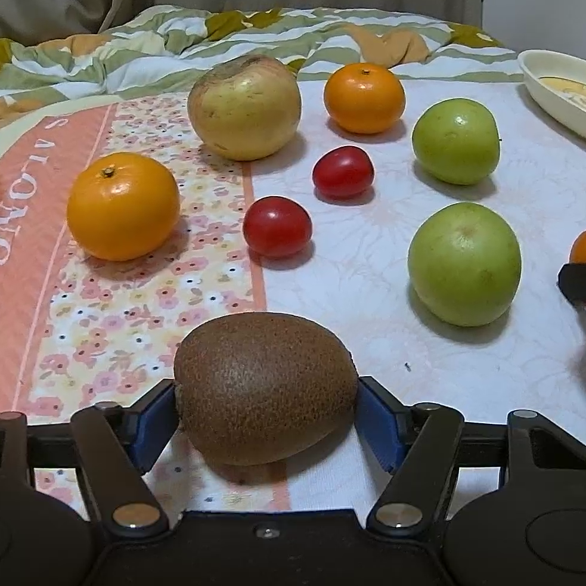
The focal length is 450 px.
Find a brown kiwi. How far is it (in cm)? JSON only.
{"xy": [263, 383], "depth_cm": 12.7}
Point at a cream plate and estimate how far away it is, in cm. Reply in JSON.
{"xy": [584, 95], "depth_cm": 35.6}
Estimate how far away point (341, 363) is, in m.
0.140
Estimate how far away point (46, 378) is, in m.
0.178
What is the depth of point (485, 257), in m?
0.158
